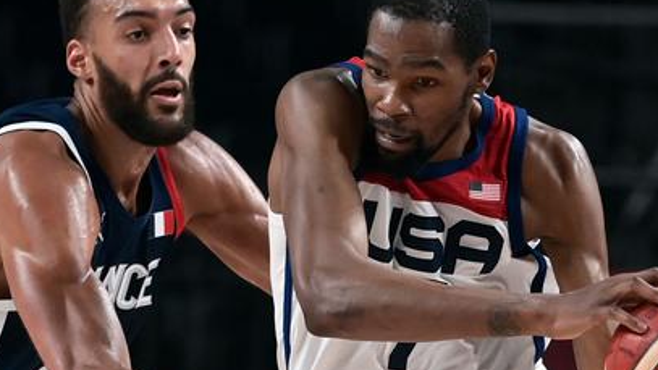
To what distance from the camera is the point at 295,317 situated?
27.0ft

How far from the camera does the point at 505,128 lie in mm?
8221

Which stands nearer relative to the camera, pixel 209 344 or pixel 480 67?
pixel 480 67

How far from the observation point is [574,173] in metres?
8.10

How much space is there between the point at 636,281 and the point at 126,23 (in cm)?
187

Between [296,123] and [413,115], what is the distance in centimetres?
38

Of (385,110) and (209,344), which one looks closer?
(385,110)

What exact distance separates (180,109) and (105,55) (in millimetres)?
213

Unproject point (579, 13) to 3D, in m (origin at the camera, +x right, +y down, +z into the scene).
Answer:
(1.09, -0.74, 15.35)

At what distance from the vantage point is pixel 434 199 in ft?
26.4

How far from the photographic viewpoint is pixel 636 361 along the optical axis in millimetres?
7010

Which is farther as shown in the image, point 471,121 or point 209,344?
point 209,344

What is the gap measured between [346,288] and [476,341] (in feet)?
3.63

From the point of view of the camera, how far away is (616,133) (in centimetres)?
2149

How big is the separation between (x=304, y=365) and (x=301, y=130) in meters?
0.72

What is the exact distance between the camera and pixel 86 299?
704 centimetres

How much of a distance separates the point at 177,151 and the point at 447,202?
3.65ft

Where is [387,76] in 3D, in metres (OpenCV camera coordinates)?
(0.12, -0.23, 7.54)

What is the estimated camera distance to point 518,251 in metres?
8.16

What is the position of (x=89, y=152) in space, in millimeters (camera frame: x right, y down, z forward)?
(-547, -74, 8086)

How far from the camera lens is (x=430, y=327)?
22.9 feet
